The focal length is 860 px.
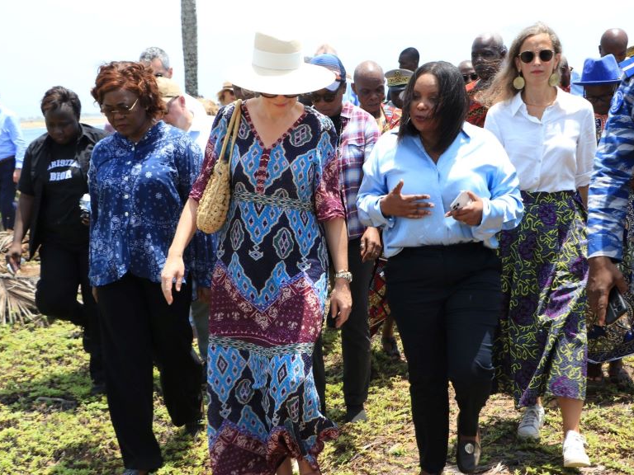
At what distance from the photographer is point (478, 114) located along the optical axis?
6212 mm

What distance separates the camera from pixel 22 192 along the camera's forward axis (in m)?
6.69

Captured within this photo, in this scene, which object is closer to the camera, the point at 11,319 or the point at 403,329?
the point at 403,329

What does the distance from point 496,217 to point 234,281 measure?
4.64ft

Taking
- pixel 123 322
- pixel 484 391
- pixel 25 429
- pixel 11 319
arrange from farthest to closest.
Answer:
pixel 11 319, pixel 25 429, pixel 123 322, pixel 484 391

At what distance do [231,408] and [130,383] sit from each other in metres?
0.89

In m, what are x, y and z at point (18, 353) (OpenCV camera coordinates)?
(-2.87, 1.12, 8.28)

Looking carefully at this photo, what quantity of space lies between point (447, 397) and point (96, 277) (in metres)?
2.19

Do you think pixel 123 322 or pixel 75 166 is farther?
pixel 75 166

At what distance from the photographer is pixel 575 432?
4.78m

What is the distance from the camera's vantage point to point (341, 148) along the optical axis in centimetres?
565

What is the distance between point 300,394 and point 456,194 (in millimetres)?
1295

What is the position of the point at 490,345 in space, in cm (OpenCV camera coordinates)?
(87, 54, 428)

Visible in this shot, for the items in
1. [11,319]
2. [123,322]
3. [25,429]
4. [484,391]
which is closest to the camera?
[484,391]

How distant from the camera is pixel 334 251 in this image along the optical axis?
4.61 metres

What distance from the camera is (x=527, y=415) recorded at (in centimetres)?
526

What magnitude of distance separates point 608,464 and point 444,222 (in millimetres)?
1771

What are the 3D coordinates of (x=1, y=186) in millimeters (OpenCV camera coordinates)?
(-5482, -882, 14926)

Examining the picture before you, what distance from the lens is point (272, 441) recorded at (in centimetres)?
449

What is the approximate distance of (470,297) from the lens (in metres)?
4.27

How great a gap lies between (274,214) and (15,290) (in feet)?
19.8

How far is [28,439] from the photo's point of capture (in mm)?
6195
